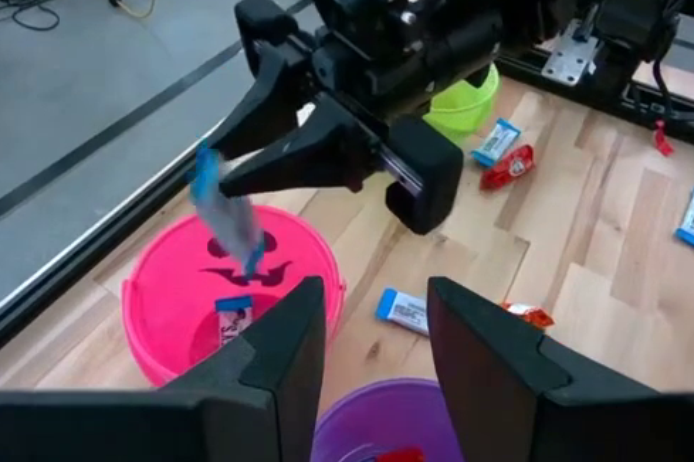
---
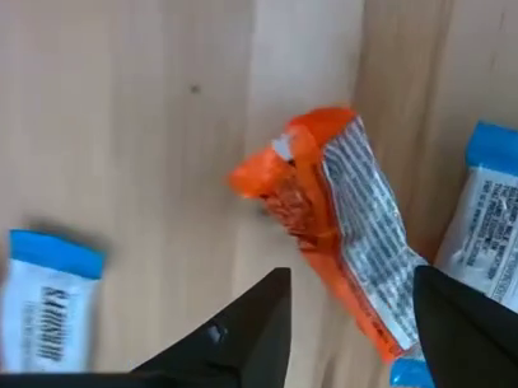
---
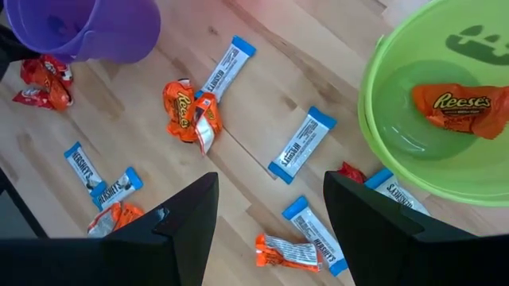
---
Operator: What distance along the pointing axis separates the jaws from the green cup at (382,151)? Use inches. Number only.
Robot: 3.0
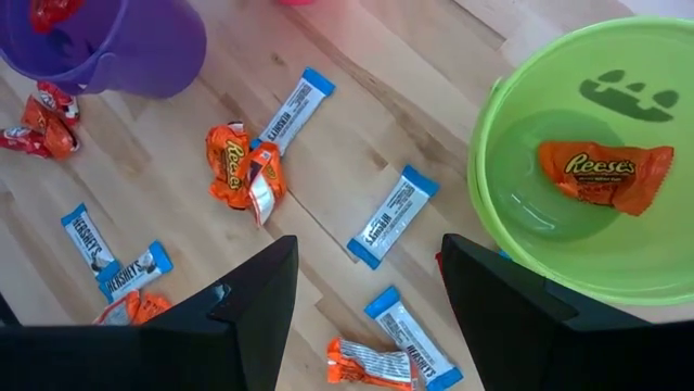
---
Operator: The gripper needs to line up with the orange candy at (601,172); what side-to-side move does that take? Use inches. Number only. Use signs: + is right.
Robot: 7.1
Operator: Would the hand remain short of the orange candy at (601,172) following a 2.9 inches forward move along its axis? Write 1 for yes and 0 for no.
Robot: 1
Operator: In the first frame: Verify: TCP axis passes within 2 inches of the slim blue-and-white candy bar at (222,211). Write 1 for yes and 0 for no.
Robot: 0
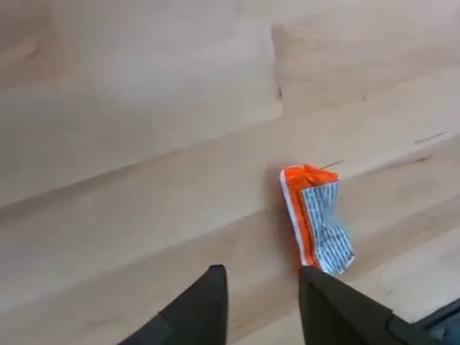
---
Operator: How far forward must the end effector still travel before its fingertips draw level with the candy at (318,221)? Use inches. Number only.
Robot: 3.7
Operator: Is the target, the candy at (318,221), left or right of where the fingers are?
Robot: right
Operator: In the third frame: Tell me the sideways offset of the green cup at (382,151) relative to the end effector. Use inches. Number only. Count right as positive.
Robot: 3.2
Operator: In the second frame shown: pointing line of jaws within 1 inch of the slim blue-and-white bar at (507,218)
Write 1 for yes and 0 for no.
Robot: 0
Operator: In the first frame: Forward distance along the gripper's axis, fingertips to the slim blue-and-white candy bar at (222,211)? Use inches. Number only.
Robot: 5.9
